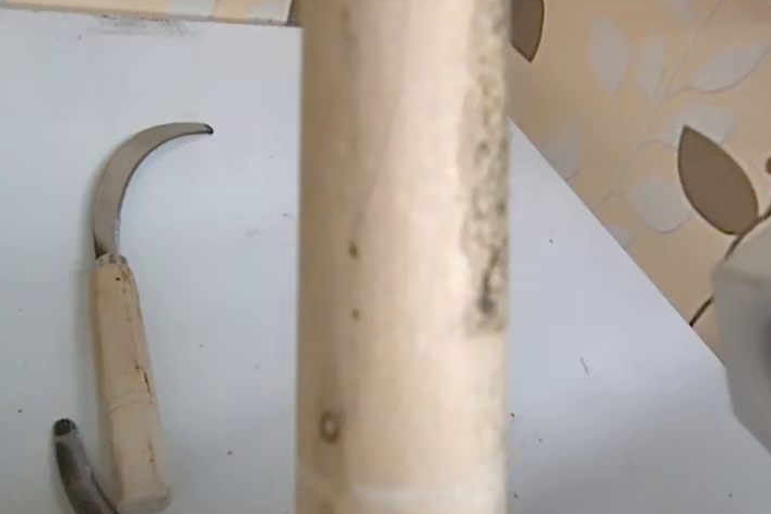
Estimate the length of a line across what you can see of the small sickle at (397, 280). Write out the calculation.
Actual size ≈ 2.2 cm
Edge pixels: (298, 280), (508, 282)
Size in pixels = √((508 - 298)² + (282 - 280)²) = 210 px
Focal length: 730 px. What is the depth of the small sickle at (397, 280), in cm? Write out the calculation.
Depth = focal length · actual size / size in pixels = 730 · 2.2 / 210 = 7.6 cm
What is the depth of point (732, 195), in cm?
69.5
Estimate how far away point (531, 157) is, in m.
0.723
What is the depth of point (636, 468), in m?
0.503
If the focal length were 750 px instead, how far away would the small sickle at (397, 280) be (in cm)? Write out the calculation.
Depth = focal length · actual size / size in pixels = 750 · 2.2 / 210 = 7.9 cm
